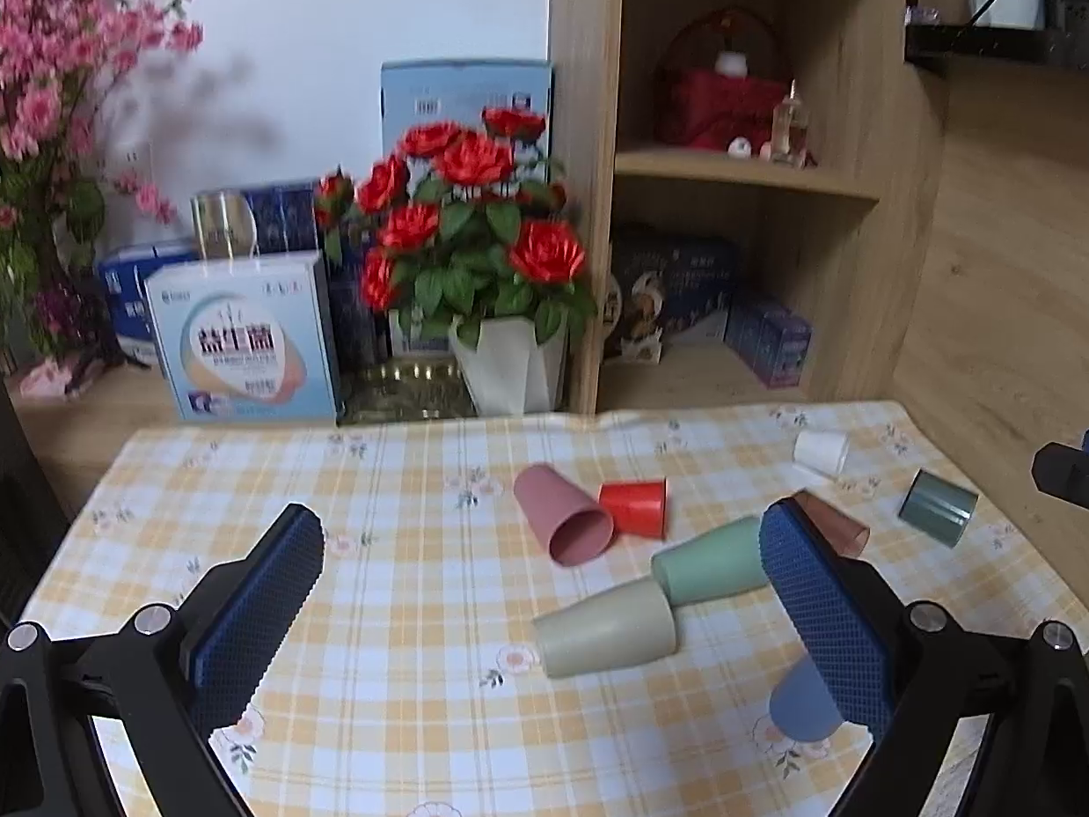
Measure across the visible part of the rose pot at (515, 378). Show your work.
True size ≈ 13.3 cm
Edges: (460, 367), (561, 367)
Size in pixels = 561 − 460 = 101 px
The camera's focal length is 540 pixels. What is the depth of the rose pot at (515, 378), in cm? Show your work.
Depth = focal length × true size ÷ size in pixels = 540 × 13.3 ÷ 101 = 71.1 cm
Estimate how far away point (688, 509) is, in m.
0.58
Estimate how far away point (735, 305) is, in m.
0.99
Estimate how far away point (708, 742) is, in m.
0.33
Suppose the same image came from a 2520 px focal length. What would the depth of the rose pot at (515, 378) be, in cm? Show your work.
Depth = focal length × true size ÷ size in pixels = 2520 × 13.3 ÷ 101 = 331.8 cm
